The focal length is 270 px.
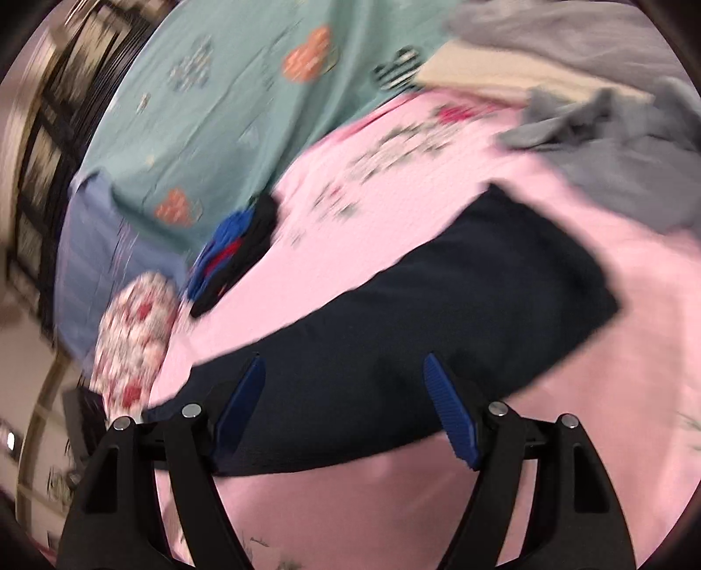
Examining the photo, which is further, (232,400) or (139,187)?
(139,187)

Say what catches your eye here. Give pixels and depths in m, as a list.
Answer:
- teal patterned sheet [246, 97]: 0.517 m
- floral pillow [136, 338]: 0.597 m

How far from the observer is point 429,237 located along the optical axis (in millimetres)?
234

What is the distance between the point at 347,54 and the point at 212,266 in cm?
60.3

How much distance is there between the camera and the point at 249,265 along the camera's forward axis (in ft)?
1.648

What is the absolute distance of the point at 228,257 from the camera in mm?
525

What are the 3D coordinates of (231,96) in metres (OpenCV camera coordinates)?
(-0.288, -0.475, 0.509)

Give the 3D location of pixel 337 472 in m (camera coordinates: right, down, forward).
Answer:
(-0.005, 0.111, 0.133)

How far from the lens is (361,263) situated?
11.06 inches

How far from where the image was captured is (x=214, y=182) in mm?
657

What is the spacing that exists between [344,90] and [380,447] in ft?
2.296

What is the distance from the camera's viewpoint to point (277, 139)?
0.591 metres

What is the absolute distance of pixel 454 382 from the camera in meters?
0.087

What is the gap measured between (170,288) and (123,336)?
23.1 cm

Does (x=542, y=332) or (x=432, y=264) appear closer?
(x=542, y=332)

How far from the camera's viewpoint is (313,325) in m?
0.242

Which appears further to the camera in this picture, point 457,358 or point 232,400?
point 457,358

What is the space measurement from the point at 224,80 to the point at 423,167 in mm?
565
